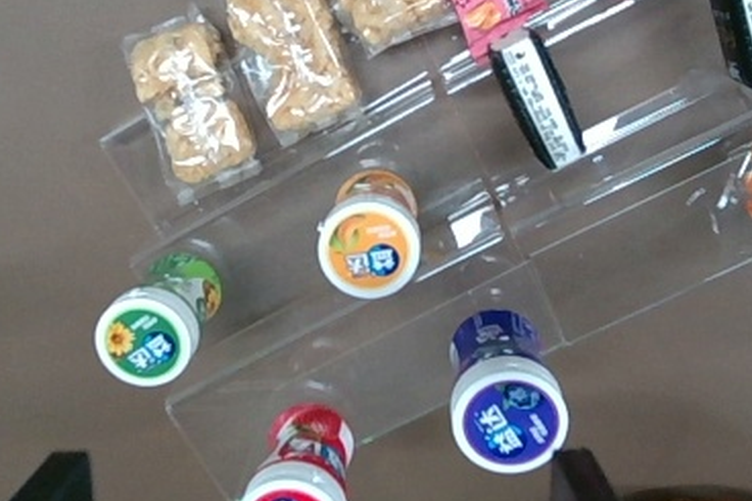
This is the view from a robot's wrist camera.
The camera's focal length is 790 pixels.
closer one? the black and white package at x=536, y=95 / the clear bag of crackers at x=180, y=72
The black and white package
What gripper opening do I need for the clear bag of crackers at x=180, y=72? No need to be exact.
About 6 cm
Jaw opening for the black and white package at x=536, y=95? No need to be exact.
About 3 cm
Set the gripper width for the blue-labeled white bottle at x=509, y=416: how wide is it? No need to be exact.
About 5 cm
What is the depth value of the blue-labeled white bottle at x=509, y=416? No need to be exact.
About 37 cm
